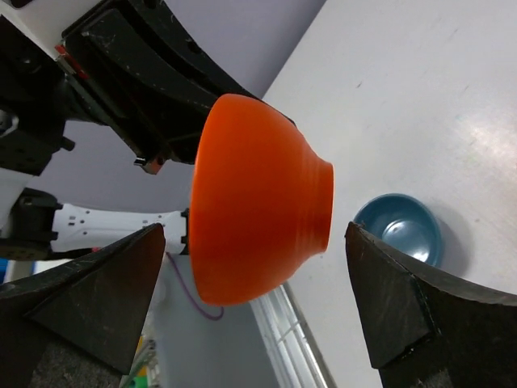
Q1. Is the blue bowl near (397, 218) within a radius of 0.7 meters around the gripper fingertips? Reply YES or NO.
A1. YES

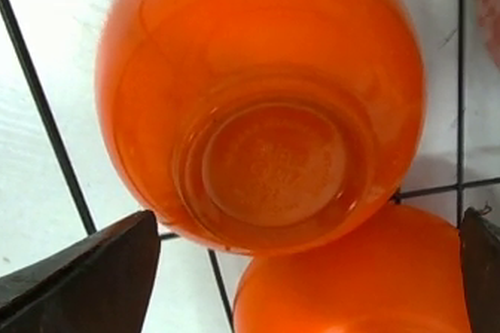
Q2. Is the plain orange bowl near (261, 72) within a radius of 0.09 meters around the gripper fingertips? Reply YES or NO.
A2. YES

